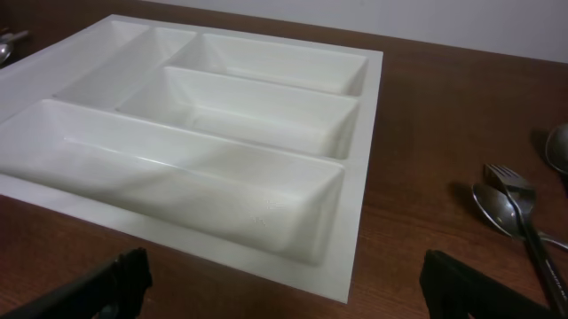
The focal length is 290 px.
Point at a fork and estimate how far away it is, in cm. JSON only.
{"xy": [517, 189], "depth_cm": 25.0}
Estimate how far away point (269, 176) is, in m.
0.272
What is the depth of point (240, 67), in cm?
43.8
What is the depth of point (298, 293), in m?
0.215
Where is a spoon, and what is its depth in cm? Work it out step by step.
Position in the image: (556, 141)
Edges: (556, 128), (556, 169)
Size in pixels = 169 − 128 = 41 px
Physical size ≈ 4.6 cm
Distance from the camera = focal length × physical size / size in pixels = 290 × 4.6 / 41 = 32.5 cm
